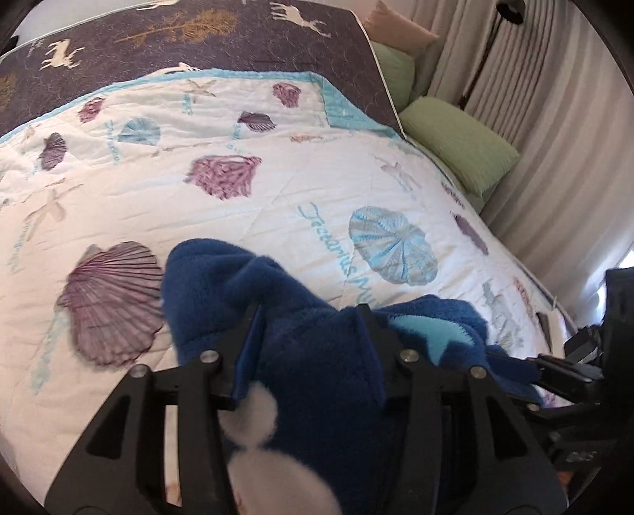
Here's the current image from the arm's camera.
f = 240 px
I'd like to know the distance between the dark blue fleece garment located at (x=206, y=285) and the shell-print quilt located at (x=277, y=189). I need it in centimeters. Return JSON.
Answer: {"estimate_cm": 16.8}
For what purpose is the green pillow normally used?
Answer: It is normally used to support the head or body while a person rests.
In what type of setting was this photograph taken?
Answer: A bedroom
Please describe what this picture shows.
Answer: A black gripper is positioned at a dark blue fleece item with white and light blue patches, on a bed covered with a shell-patterned quilt, with green pillows and pale curtains beyond.
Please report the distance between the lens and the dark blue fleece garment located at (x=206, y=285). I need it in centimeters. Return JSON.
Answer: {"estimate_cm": 12.6}
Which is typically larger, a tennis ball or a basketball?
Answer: A basketball is typically larger than a tennis ball.
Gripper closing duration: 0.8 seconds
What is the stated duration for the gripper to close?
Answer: 0.8 seconds
